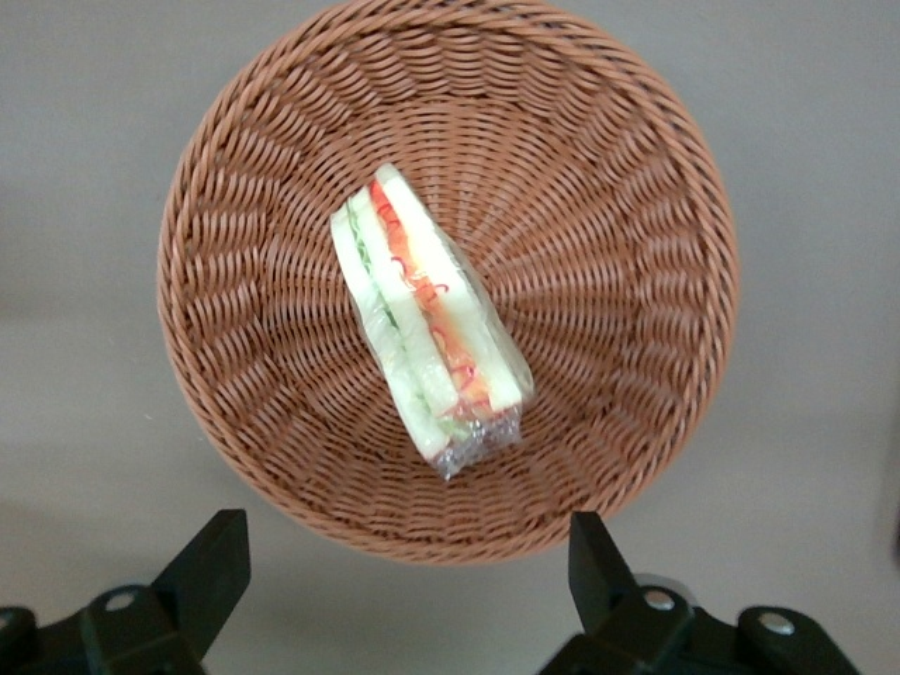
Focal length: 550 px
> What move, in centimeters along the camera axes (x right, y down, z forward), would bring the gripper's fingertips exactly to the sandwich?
(0.0, -6.1, 6.5)
